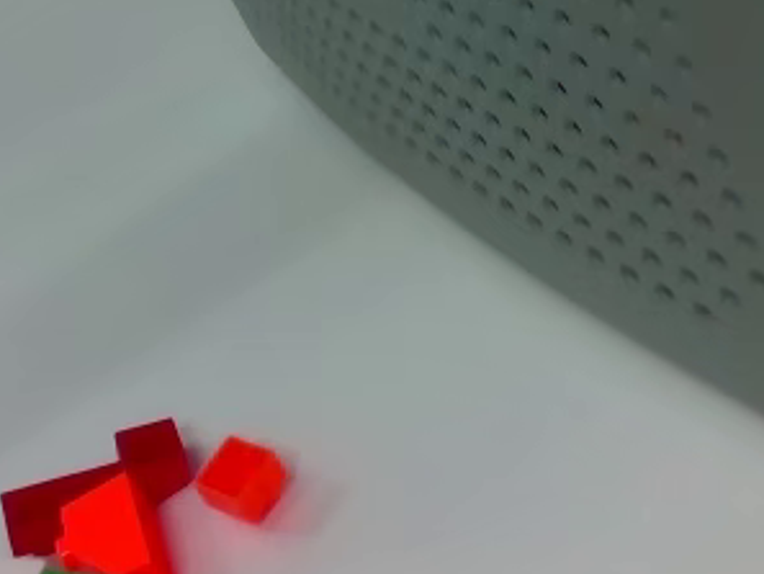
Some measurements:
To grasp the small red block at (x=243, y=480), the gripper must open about 2 cm.
